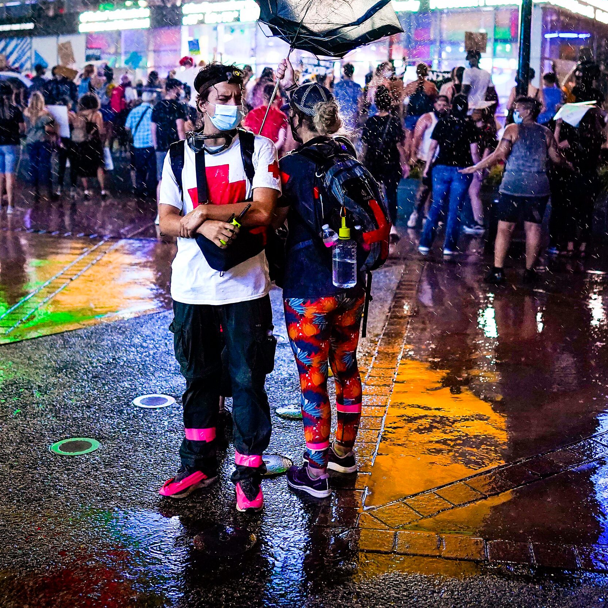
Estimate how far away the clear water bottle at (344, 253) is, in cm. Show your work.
Opposite edges: (343, 209), (343, 288)
Actual size ~ 37.3 cm
Apparent size = 288 - 209 = 79 px
Focal length ~ 850 px
Depth = focal length * actual size / apparent size = 850 * 37.3 / 79 = 401.3 cm
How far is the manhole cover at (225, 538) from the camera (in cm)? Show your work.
Opposite edges: (192, 540), (258, 540)
Actual size ~ 28.8 cm
Apparent size = 258 - 192 = 66 px
Depth = focal length * actual size / apparent size = 850 * 28.8 / 66 = 370.9 cm
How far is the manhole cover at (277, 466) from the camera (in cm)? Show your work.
Opposite edges: (264, 464), (293, 464)
Actual size ~ 15.2 cm
Apparent size = 293 - 264 = 29 px
Depth = focal length * actual size / apparent size = 850 * 15.2 / 29 = 445.5 cm
